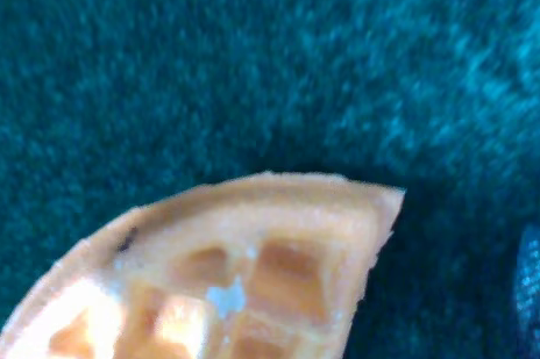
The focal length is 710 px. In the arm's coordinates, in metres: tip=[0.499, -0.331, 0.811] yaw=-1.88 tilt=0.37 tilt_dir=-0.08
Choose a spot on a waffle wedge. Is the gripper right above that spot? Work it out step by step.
Waffle wedge: pixel (208, 299)
Going straight down, the gripper lands at: (240, 237)
Error right in the image ≈ -0.006 m
Error up in the image ≈ -0.013 m
Image right, in the arm's axes = (cos(yaw), sin(yaw)) = (cos(-1.88), sin(-1.88)) = (-0.304, -0.953)
Image up, in the arm's axes = (-sin(yaw), cos(yaw)) = (0.953, -0.304)
Move = error right × image right + error up × image up = -0.006 × (-0.304, -0.953) + (-0.013) × (0.953, -0.304) = (-0.011, 0.010) m
Target = tip + move = (0.499, -0.331) + (-0.011, 0.010) = (0.488, -0.321) m
Length of the move = √((-0.011)² + 0.010²) = 0.015 m
Lined up (within 0.02 m)? 0.015 < 0.02, so yes
